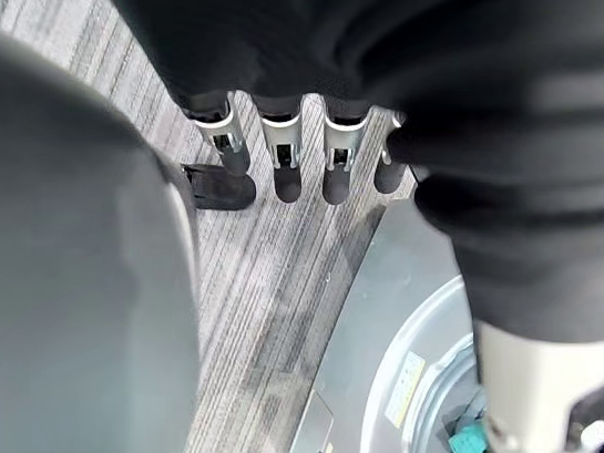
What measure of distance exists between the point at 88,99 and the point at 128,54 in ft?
1.43

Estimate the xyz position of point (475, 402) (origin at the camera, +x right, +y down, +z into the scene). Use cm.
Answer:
(18.7, 19.0, 34.9)

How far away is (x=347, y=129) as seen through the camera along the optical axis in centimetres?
12.7

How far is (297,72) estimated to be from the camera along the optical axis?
7.7 cm

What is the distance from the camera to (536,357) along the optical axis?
0.07 m

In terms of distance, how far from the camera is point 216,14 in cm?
6.7

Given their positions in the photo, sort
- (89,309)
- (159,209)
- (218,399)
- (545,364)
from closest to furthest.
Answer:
(545,364), (89,309), (159,209), (218,399)

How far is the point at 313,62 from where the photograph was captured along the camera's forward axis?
2.84 inches

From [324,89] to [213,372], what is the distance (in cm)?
55.1

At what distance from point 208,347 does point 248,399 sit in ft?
0.38

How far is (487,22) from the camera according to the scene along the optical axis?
0.05 meters

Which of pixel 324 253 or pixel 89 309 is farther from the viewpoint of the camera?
pixel 324 253

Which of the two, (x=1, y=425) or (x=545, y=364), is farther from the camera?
(x=1, y=425)

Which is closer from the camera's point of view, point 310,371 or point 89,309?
point 89,309

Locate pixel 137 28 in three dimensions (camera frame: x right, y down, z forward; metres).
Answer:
(-0.034, -0.041, 0.077)

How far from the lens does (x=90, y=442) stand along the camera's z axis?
0.365ft

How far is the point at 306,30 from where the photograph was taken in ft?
0.21

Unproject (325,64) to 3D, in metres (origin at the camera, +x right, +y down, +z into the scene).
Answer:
(0.005, -0.032, 0.071)

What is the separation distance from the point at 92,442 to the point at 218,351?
45.4cm

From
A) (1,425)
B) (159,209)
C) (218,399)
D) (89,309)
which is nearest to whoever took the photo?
(1,425)

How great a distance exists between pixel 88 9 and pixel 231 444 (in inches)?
26.16

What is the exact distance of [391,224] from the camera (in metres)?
0.55

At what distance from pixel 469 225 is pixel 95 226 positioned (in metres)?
0.12
